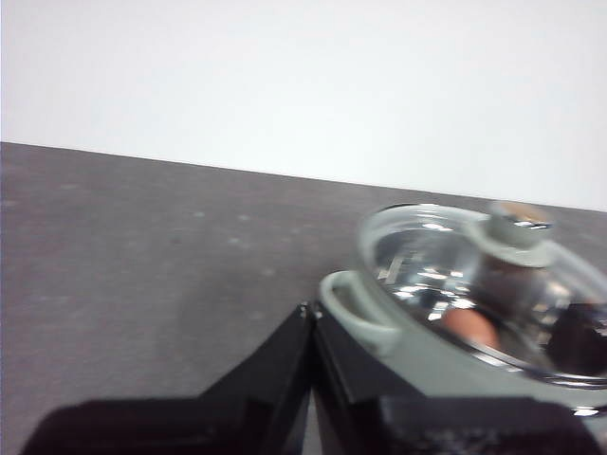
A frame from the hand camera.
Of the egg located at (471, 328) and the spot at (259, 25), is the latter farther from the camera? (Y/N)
Y
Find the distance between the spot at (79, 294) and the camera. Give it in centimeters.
43.0
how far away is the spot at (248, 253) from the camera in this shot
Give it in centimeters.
56.2
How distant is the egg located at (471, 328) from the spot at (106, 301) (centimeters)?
34.7
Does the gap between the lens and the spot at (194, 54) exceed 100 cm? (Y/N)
N
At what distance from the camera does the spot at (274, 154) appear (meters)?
0.825
